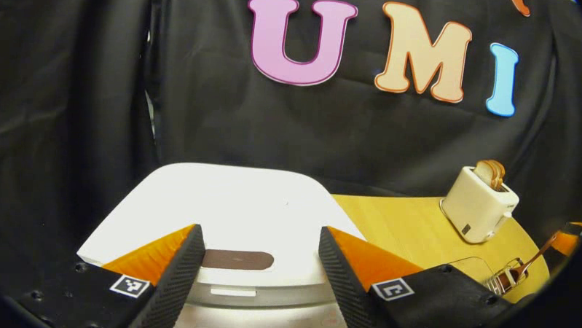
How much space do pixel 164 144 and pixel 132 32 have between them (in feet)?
1.407

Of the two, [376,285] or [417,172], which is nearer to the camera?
[376,285]

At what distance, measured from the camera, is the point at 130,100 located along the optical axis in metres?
0.538

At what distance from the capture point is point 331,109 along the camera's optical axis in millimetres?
671

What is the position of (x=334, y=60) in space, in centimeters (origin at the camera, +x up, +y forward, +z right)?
(32.8, 59.7, 13.3)

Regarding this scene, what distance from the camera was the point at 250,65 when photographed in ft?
2.018

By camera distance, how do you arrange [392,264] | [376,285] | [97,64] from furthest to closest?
[97,64] > [392,264] > [376,285]

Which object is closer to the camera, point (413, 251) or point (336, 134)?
point (413, 251)

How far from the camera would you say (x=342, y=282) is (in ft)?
0.338

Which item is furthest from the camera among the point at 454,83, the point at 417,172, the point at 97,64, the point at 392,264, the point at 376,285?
the point at 417,172

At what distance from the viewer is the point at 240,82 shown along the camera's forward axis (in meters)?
0.637

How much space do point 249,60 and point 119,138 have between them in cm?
47.5

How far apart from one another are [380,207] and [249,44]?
0.635 meters

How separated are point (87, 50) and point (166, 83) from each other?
0.285 meters

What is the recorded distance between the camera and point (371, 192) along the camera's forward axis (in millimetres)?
820

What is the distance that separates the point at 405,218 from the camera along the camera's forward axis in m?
0.546

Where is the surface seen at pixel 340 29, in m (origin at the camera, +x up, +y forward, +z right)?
(0.425, 0.550, 0.155)

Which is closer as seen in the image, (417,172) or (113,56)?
(113,56)

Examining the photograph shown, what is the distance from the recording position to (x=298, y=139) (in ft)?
2.346

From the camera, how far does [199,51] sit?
58.0cm

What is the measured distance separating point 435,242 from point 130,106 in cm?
91.6

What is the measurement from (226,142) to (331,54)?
1.463 feet

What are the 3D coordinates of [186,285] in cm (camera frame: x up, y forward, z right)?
(-7.9, 10.3, -5.3)
